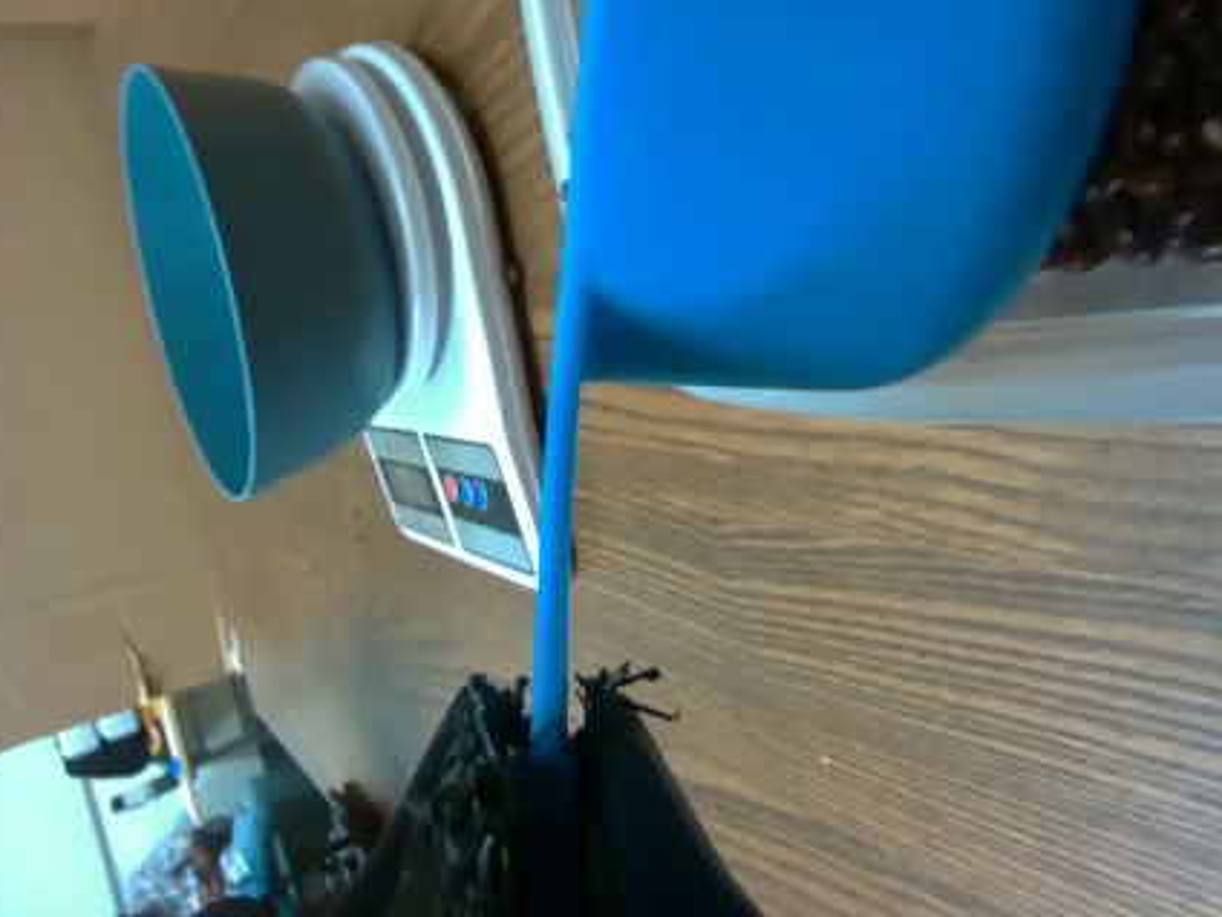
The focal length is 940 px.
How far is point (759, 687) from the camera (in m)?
0.283
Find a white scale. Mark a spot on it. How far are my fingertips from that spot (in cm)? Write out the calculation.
Where the fingertips would meet: pixel (568, 737), depth ≈ 9.5 cm
White scale: pixel (453, 439), depth ≈ 38.0 cm
Ahead = object depth - fingertip depth = 38.0 - 9.5 = 28.5 cm
Right of the fingertips ≈ -4.7 cm
Down from the fingertips ≈ -1.6 cm
Distance = sqrt(ahead^2 + right^2 + down^2) = sqrt(28.5^2 + (-4.7)^2 + (-1.6)^2) = 28.9 cm
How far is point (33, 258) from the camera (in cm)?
102.3
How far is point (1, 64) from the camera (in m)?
0.999
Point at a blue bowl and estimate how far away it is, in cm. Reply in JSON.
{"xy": [255, 211], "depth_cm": 29.5}
